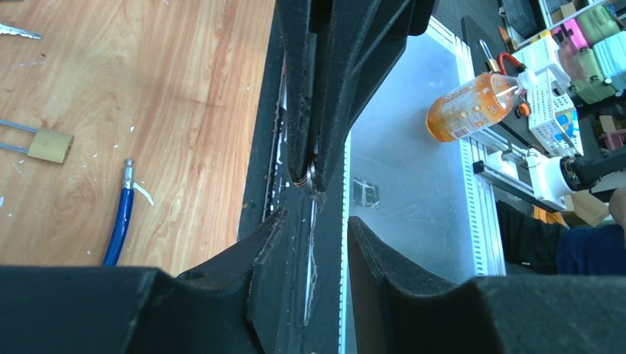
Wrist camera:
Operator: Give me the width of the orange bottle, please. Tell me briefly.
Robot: 4 in, roughly.
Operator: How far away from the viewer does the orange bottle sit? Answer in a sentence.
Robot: That's 24 in.
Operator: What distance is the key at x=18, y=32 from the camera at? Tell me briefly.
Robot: Looks like 12 in.
